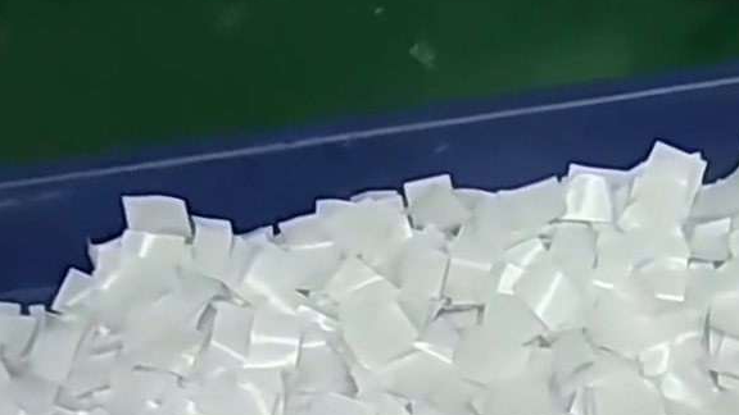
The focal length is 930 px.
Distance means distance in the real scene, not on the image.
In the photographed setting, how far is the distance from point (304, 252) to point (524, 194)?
7.3 cm

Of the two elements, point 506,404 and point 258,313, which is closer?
point 506,404

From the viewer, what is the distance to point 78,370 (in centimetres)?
29.4

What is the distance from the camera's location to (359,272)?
0.971 ft

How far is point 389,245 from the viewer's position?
0.298 m

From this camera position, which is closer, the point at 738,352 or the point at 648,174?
the point at 738,352

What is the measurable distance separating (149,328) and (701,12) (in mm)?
230

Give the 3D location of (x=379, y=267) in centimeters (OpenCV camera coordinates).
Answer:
(0.3, 1.9, 29.7)

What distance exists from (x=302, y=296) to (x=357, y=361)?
3.0 cm

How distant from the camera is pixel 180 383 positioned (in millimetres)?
283

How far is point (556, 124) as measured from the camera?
0.972ft

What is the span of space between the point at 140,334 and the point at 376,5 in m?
0.157

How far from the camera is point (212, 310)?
11.58 inches

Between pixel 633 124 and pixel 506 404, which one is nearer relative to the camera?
pixel 506 404

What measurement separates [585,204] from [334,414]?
0.104 metres

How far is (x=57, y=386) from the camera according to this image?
0.960 feet

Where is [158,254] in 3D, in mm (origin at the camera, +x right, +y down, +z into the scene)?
(-67, 16, 305)

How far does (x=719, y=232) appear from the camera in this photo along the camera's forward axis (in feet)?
0.944

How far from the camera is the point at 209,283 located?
0.300 metres

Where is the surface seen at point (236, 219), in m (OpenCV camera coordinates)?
(-0.041, 0.004, 0.301)

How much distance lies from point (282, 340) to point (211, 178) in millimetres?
55
